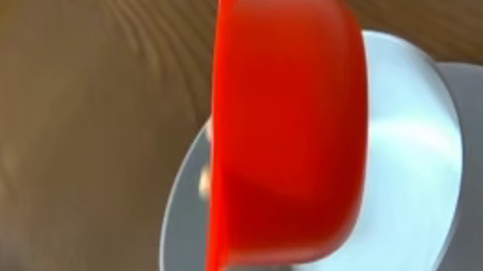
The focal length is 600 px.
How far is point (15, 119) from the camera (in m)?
0.67
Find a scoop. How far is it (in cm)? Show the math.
Pixel: (290, 62)
Edge pixels: (211, 173), (363, 179)
Apparent size = sqrt((363 - 211)**2 + (179 - 173)**2) = 152 px
True size ~ 2.8 cm
Distance = focal length * true size / apparent size = 600 * 2.8 / 152 = 11.1 cm
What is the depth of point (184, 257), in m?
0.23
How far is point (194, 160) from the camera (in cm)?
24.1
